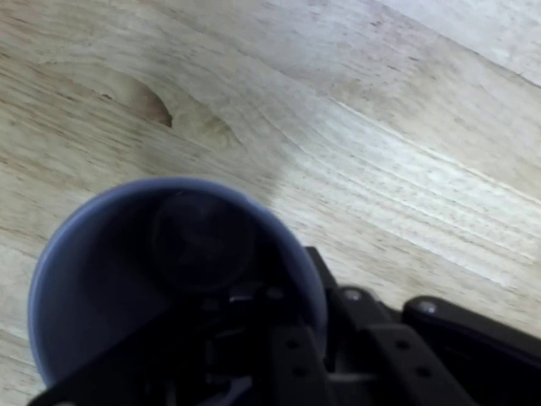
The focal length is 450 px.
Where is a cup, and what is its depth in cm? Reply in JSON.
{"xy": [116, 269], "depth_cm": 20.8}
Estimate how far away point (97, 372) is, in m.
0.095
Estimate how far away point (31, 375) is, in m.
0.284
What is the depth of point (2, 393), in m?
0.287
